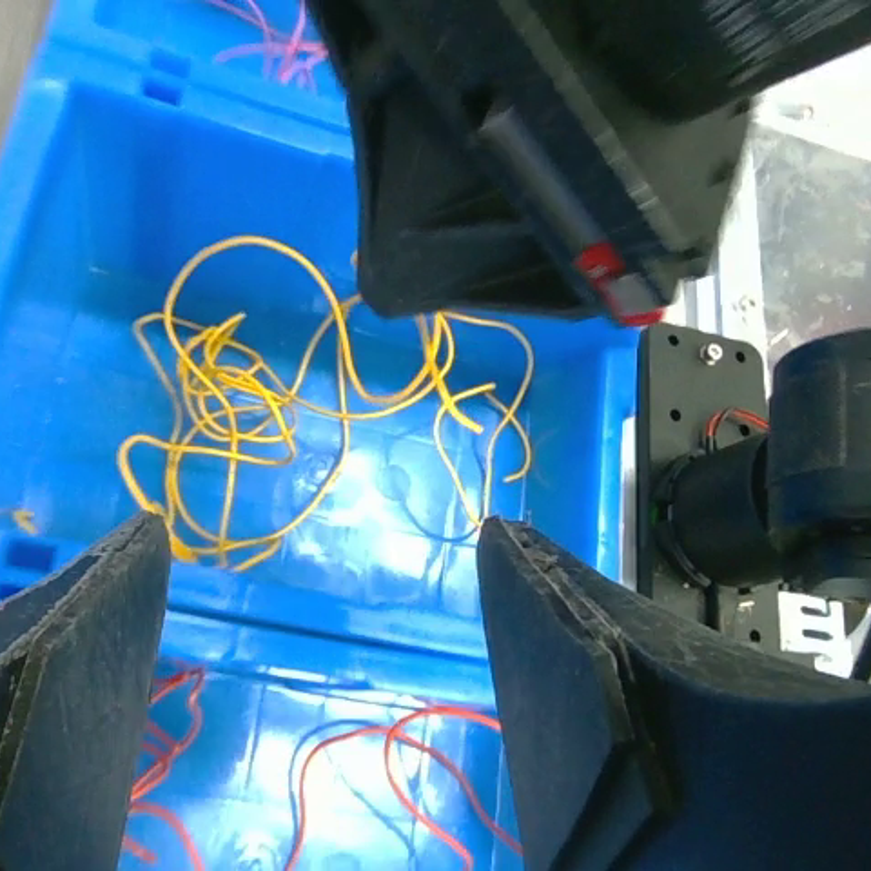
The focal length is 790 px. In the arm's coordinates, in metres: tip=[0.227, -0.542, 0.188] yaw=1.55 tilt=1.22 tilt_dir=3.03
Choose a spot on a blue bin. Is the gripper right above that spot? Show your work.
Blue bin: pixel (149, 167)
Spot straight below the gripper: (282, 581)
Gap right in the image ≈ -0.044 m
Gap up in the image ≈ 0.138 m
Image right, in the arm's axes = (cos(yaw), sin(yaw)) = (cos(1.55), sin(1.55)) = (0.021, 1.000)
Image up, in the arm's axes = (-sin(yaw), cos(yaw)) = (-1.000, 0.021)
Move = gap right × image right + gap up × image up = -0.044 × (0.021, 1.000) + 0.138 × (-1.000, 0.021) = (-0.139, -0.041) m
Target = tip + move = (0.227, -0.542) + (-0.139, -0.041) = (0.088, -0.583) m
Distance to move = √((-0.139)² + (-0.041)²) = 0.145 m
Lined up (within 0.02 m)? 0.145 ≥ 0.02, so no
